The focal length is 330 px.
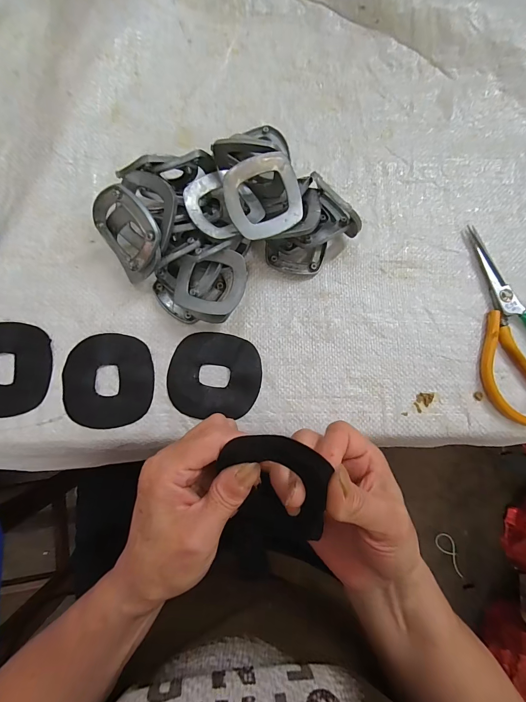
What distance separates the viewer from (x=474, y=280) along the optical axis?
0.317 metres

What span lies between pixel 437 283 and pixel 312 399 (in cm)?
16.9

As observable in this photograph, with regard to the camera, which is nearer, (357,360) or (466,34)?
(357,360)

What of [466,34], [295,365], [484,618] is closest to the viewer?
[295,365]

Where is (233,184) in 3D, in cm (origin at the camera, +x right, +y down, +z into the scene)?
(-2.2, -12.7, 25.2)

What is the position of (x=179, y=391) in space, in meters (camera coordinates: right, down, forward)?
(-0.074, 0.036, 0.292)

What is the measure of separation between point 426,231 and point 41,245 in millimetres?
370

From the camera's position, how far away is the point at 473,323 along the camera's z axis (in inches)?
12.34

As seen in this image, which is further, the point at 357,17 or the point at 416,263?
the point at 357,17

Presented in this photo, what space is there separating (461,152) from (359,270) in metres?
0.176

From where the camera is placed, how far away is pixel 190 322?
30.3cm

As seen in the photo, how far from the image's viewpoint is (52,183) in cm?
31.3

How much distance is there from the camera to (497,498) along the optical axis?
38.24 inches

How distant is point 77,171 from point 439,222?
1.180 ft

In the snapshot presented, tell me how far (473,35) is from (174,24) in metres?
0.314

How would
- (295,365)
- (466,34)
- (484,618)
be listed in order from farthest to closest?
1. (484,618)
2. (466,34)
3. (295,365)

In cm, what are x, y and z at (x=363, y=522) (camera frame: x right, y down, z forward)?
(5.6, 9.5, 18.1)

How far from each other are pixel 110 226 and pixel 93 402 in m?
0.152

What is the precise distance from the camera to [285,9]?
1.171 ft

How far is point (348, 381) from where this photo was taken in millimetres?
301

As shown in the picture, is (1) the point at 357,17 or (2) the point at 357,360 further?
(1) the point at 357,17

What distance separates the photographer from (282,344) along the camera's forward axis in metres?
0.304

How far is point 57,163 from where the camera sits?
1.034 feet
